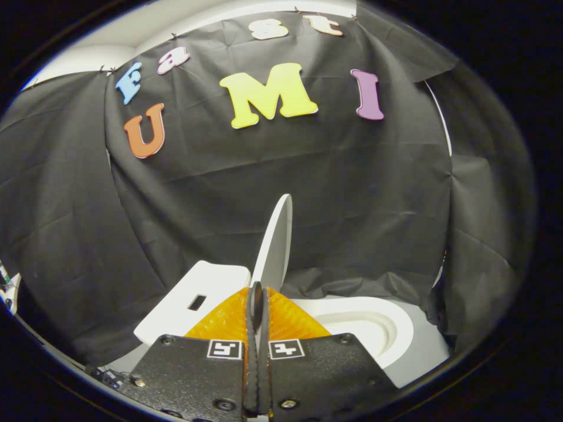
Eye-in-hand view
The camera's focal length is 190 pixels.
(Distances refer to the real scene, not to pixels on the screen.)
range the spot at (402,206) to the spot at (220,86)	1.14 m
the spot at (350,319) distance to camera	0.46 m
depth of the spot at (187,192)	0.95 m
